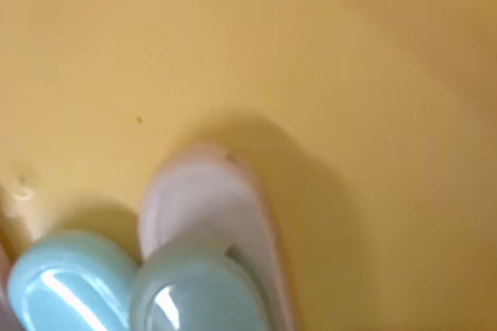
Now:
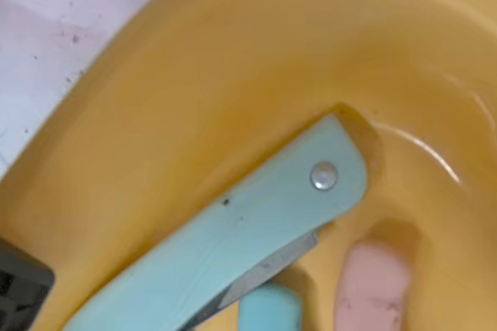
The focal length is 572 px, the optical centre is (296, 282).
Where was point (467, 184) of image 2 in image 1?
out of view
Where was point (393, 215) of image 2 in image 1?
out of view
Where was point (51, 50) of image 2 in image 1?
out of view
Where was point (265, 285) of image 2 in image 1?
out of view
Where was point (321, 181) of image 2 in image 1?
out of view
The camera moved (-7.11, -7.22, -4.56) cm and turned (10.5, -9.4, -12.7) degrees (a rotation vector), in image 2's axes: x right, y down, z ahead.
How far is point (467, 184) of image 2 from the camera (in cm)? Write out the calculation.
Same point in image 1: out of view, so can't triangulate
Estimated depth ≈ 14.4 cm
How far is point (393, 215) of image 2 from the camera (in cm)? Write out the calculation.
Same point in image 1: out of view, so can't triangulate
Estimated depth ≈ 14.9 cm
